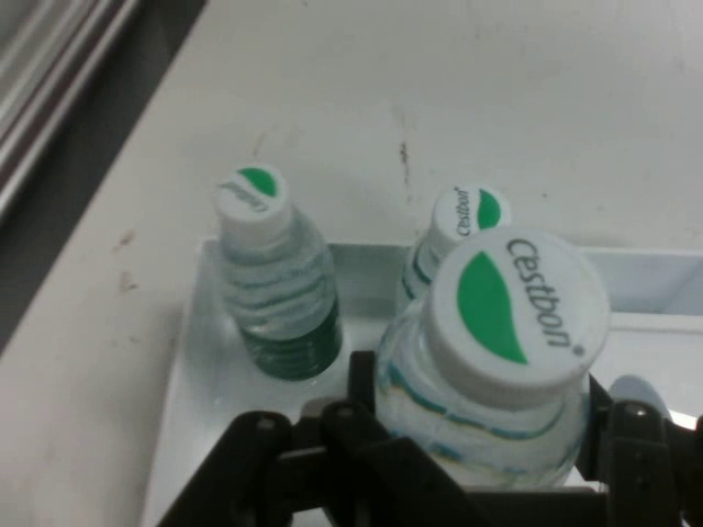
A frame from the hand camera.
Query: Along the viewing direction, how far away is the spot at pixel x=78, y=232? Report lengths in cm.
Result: The spot at pixel x=78, y=232 sits about 49.2 centimeters away.
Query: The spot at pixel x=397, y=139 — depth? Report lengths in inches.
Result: I'd estimate 20.3 inches.
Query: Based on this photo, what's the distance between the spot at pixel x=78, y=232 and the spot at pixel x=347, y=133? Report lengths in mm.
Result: Roughly 215 millimeters in a straight line.
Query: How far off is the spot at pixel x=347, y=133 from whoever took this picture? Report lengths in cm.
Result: 52.2 centimeters or so.
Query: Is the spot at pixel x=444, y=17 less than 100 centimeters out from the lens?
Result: Yes.
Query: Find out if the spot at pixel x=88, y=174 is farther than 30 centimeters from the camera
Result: Yes.
